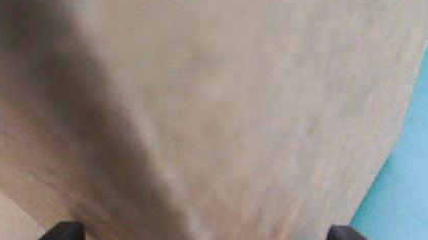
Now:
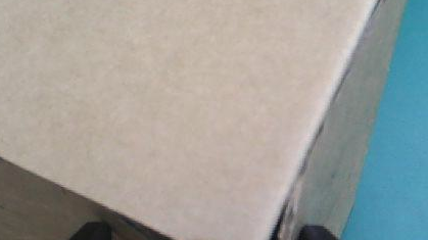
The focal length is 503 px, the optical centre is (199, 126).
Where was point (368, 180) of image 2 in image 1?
out of view
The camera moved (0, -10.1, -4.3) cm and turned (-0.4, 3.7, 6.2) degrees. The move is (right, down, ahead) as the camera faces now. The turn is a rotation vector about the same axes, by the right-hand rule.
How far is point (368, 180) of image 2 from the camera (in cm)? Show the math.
Match in image 1: out of view, so can't triangulate
Depth ≈ 27.8 cm
